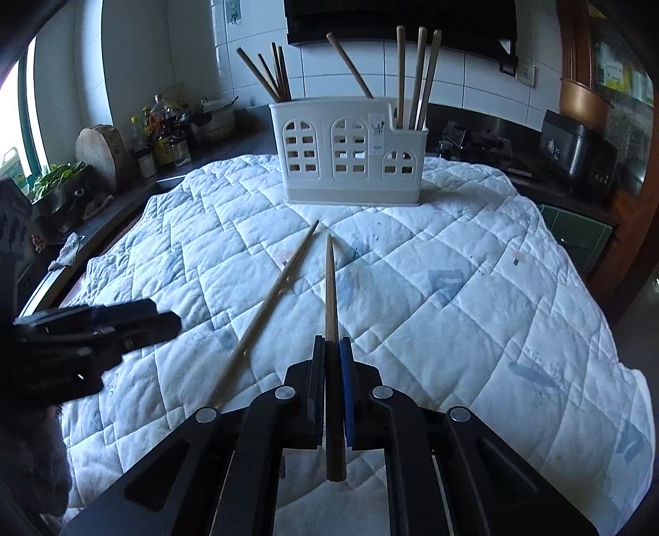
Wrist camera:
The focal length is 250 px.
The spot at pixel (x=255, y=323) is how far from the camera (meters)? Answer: It's roughly 0.194 m from the lens.
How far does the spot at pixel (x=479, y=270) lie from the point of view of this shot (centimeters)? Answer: Roughly 22.8 cm.
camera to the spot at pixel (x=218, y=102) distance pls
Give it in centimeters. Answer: 75.4 cm or so.
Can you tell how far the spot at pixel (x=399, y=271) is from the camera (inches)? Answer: I'd estimate 9.2 in.
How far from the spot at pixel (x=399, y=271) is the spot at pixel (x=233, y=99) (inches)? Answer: They're about 45.0 in apart.
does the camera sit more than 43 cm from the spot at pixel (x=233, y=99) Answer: Yes.
